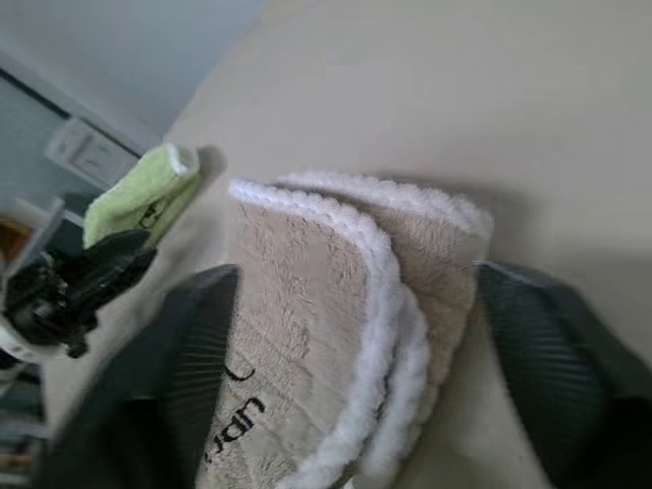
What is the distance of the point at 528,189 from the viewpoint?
13.5 cm

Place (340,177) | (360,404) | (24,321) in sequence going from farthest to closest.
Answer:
(24,321), (340,177), (360,404)

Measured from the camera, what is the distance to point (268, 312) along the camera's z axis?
0.16 metres

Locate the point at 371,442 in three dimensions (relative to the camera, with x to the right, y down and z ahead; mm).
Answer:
(13, 53, 107)

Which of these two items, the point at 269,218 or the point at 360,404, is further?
the point at 269,218

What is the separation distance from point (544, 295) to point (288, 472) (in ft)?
0.29

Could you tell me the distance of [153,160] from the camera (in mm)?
412

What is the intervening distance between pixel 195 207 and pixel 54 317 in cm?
15.0

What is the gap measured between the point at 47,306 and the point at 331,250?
0.24 metres

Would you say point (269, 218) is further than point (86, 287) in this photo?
No

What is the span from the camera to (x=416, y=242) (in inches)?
4.78

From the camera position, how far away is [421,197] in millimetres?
124

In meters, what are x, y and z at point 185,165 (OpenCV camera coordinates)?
(-0.129, -0.074, 0.382)

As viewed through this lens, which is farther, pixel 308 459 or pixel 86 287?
pixel 86 287

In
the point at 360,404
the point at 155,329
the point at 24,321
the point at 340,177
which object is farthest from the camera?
the point at 24,321

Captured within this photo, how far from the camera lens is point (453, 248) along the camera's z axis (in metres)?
0.12

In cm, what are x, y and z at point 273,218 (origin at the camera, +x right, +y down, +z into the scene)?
(-2.0, -1.0, 16.7)

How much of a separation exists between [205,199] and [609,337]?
346 millimetres

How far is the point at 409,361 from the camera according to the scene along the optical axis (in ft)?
0.35

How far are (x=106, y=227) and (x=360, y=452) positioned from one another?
1.210ft

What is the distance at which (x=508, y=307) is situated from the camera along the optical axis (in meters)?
0.08

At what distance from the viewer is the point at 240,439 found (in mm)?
139

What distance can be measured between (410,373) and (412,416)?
11mm
